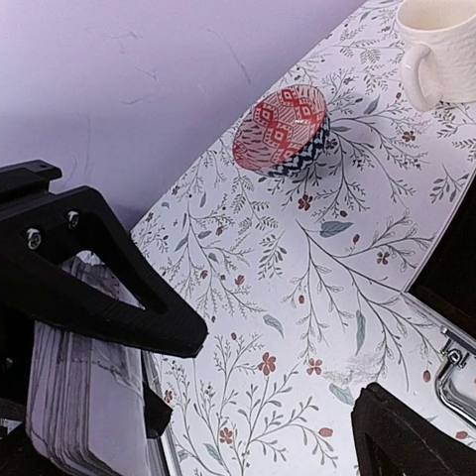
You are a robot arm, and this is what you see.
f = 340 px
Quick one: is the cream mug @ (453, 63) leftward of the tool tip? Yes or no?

no

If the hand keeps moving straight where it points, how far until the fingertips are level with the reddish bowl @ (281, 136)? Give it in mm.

Estimated 339 mm.

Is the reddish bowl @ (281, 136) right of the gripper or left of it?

Hmm, right.

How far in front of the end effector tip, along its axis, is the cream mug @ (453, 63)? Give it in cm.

Roughly 19.5 cm.

